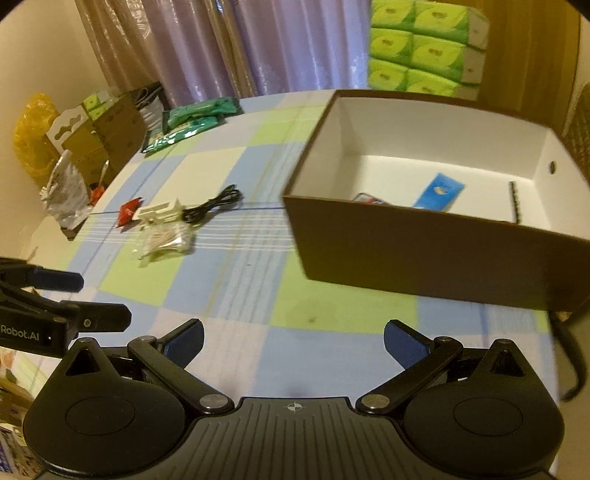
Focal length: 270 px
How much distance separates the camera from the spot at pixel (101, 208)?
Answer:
49.7cm
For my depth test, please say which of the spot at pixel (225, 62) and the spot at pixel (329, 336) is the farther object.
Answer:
the spot at pixel (225, 62)
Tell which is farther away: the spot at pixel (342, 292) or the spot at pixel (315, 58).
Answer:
the spot at pixel (315, 58)
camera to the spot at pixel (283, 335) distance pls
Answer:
26.4cm
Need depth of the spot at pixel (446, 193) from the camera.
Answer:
31.9cm
